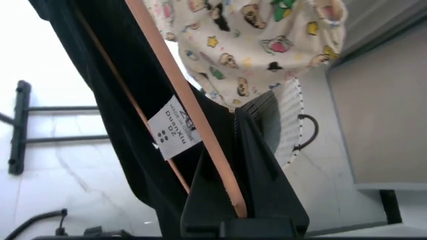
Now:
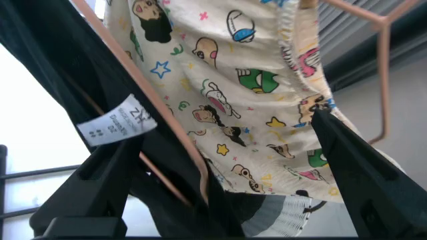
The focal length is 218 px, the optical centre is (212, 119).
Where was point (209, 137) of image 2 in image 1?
[201, 30]
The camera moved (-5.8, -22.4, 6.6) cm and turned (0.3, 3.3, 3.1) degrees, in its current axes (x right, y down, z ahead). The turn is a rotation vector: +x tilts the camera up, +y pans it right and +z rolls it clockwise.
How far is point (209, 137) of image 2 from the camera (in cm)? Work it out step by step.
Match in image 1: (201, 30)
Lens distortion: small
With the camera's turn undone = (201, 30) rotated by (-0.3, -3.3, -3.1) degrees = (184, 32)
Disparity in y = 32 - 137 = -105 px
Pixels from centre = 32 - 119 = -87 px
Depth = (focal length * move down - pixels from centre * move ahead) / disparity = (218 * (-22.4) - (-87) * 6.6) / (-105) = (-4883.2 - (-574.2)) / (-105) = -4309 / (-105) = 41.0 cm
